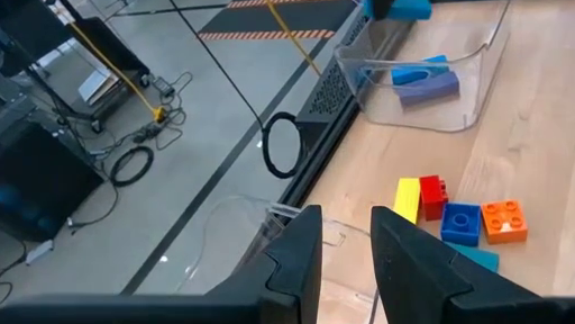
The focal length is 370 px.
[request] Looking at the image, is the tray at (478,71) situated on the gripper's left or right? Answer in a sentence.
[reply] To grasp the tray at (478,71), the jaws have to slide right.
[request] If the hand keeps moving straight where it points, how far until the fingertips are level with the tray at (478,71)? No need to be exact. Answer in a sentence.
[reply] For the fingertips to be even with the tray at (478,71), the arm must advance 28 centimeters.
